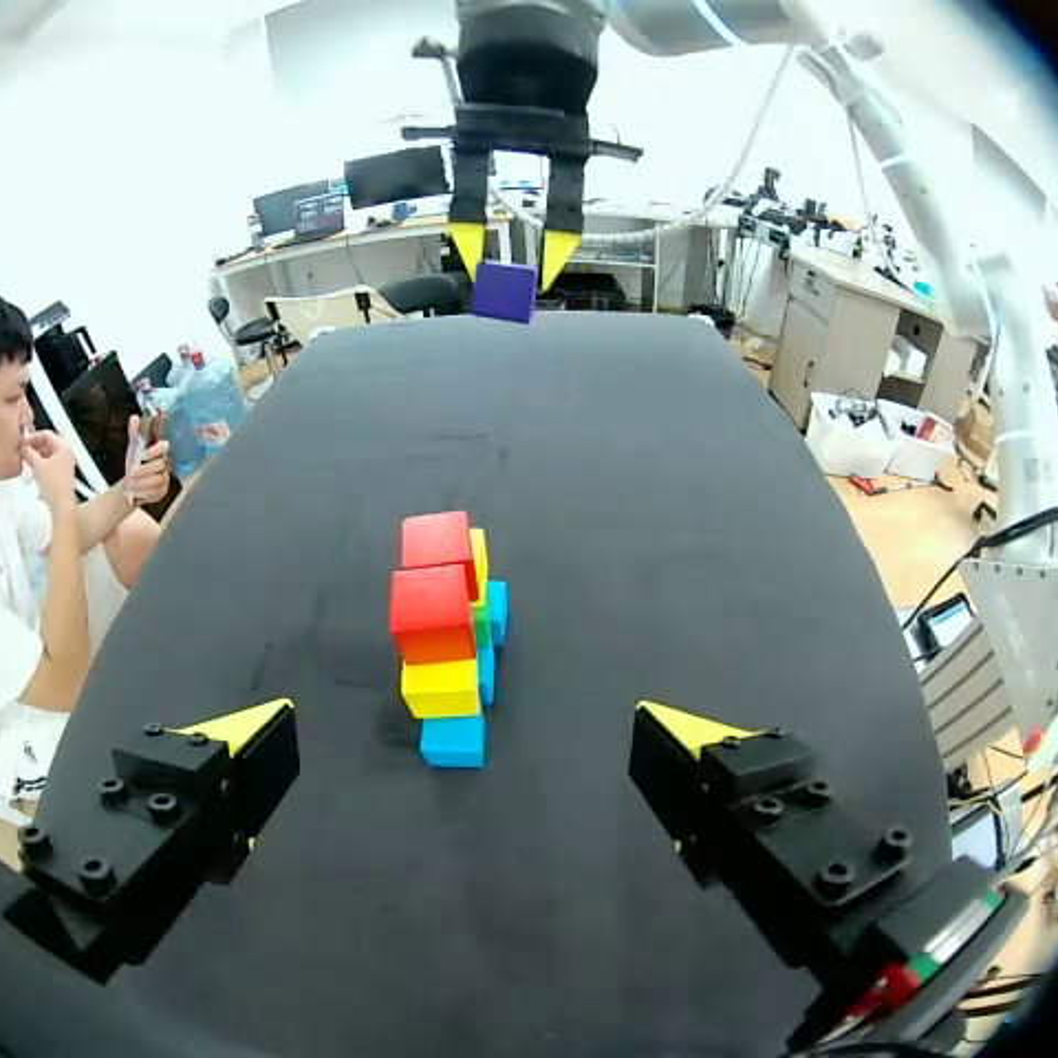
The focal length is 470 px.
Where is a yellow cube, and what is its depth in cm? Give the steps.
Location: (444, 688)
Opposite edges: (402, 690), (476, 687)
Size in pixels = √((476 − 402)² + (690 − 687)²) = 74 px
True size ≈ 3.1 cm
Distance = focal length × true size ÷ size in pixels = 470 × 3.1 ÷ 74 = 19.7 cm
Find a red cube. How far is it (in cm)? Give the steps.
Location: (433, 627)
Opposite edges: (426, 569), (435, 662)
Size in pixels = √((435 − 426)² + (662 − 569)²) = 93 px
True size ≈ 3.8 cm
Distance = focal length × true size ÷ size in pixels = 470 × 3.8 ÷ 93 = 19.2 cm
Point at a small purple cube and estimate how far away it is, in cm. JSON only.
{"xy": [508, 287], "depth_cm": 20.9}
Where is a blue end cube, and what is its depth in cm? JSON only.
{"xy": [452, 743], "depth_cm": 22.3}
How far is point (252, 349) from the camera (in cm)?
250.5
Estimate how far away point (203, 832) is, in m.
0.054
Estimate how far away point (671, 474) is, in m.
0.392
